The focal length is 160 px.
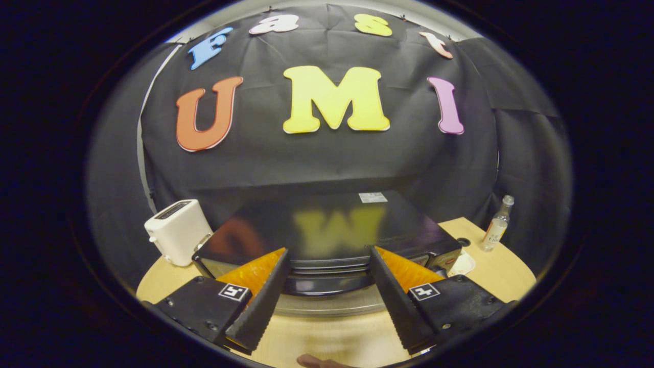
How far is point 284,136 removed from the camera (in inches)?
18.75

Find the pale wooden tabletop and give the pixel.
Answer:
(500, 278)

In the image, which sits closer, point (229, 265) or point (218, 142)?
point (229, 265)

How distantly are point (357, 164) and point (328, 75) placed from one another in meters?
0.373

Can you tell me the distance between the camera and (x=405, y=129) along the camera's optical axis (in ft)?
1.648

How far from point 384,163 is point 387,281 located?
0.490 meters

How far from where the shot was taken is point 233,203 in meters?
0.504

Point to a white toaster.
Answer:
(177,231)

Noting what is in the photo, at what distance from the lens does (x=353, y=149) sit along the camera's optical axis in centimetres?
51.0

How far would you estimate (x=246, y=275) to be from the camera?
0.086 m

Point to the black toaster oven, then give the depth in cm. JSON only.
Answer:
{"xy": [332, 227], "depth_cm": 21.1}

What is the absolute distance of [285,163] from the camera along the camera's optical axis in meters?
0.498

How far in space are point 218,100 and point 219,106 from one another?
0.031 metres

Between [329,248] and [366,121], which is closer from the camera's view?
[329,248]

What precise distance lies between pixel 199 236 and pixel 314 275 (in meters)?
0.459

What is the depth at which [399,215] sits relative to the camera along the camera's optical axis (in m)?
0.232

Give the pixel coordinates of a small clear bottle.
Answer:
(497, 225)

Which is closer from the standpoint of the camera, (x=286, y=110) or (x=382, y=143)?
(x=286, y=110)

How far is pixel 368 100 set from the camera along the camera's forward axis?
18.55 inches

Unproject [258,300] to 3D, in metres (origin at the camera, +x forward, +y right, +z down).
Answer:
(0.061, -0.040, 0.071)

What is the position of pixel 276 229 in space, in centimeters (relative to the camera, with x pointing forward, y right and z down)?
(20.8, -7.5, 6.7)
